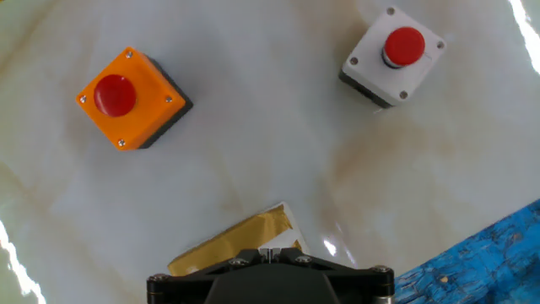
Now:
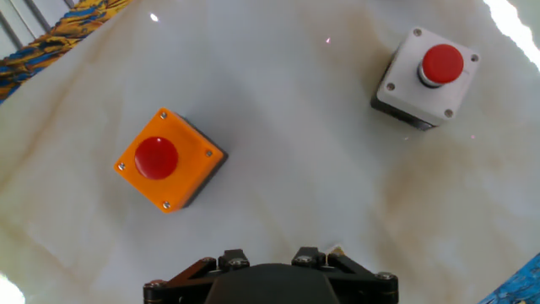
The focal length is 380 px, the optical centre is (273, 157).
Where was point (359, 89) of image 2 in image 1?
[329, 59]
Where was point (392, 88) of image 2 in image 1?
[355, 62]
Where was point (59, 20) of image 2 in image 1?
out of view
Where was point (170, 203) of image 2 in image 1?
[125, 141]
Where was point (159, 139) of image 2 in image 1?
[123, 78]
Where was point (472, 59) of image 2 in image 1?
[438, 46]
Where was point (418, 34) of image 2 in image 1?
[391, 13]
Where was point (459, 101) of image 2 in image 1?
[416, 85]
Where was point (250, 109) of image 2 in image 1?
[220, 61]
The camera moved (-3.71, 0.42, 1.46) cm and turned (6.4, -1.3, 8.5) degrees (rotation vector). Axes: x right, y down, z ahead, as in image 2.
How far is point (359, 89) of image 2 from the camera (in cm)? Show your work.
Same point in image 1: (329, 59)
Lens distortion: small
Without the rotation = (329, 59) rotated by (-6.4, 1.3, -8.5) degrees = (325, 95)
Shift in x = 325 - 359 = -34 px
Pixels from centre = 325 - 273 = 52 px
Depth = (focal length * move right - pixels from centre * move ahead) / shift = (380 * (-3.71) - 52 * 1.46) / (-34) = (-1409.8 - 75.92) / (-34) = -1485.72 / (-34) = 43.7 cm
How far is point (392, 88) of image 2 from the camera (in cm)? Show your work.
Same point in image 1: (355, 62)
Lens distortion: small
Without the rotation = (355, 62) rotated by (-6.4, 1.3, -8.5) degrees = (350, 94)
Shift in x = 350 - 392 = -42 px
Pixels from centre = 350 - 273 = 77 px
Depth = (focal length * move right - pixels from centre * move ahead) / shift = (380 * (-3.71) - 77 * 1.46) / (-42) = (-1409.8 - 112.42) / (-42) = -1522.22 / (-42) = 36.2 cm
